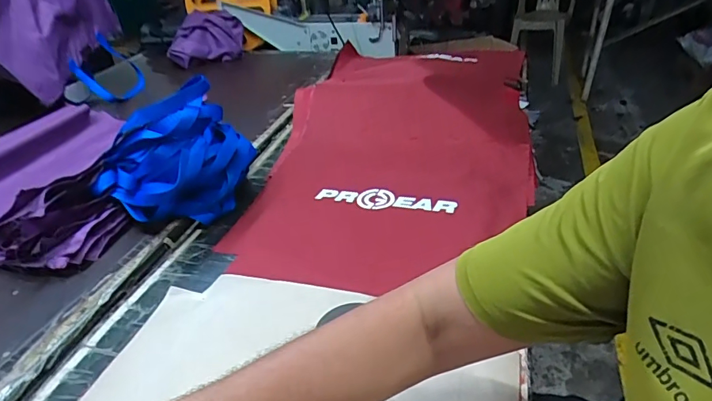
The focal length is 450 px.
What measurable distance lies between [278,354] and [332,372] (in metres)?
0.05

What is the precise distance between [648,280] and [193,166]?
2.416ft

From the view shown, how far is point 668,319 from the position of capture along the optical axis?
0.816 ft

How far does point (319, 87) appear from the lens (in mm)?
1158

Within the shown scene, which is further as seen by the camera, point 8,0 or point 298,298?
point 8,0

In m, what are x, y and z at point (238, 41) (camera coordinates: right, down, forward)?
(-0.506, -0.687, 1.947)

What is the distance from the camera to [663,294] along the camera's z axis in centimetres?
25.0

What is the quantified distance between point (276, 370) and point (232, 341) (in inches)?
11.51

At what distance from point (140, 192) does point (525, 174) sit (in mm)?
706

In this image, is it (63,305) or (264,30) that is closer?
(63,305)

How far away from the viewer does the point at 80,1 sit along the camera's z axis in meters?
1.54

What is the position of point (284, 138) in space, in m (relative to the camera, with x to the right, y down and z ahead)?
(-0.183, -0.158, 1.153)

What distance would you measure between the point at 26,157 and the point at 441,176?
1.03m

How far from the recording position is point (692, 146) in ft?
0.81

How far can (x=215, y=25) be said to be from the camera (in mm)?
1852

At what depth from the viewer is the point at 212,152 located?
835 millimetres

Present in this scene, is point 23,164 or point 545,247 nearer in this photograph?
point 545,247

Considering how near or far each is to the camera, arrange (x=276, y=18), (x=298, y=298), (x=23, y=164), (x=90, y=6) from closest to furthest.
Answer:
(x=298, y=298)
(x=23, y=164)
(x=90, y=6)
(x=276, y=18)

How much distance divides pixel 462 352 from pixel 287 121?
3.107ft

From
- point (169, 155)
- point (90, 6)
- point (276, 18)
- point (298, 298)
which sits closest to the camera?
point (298, 298)

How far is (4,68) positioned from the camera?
49.24 inches

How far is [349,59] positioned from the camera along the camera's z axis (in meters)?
1.49

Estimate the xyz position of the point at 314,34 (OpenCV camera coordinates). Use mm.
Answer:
(-157, -623, 1697)
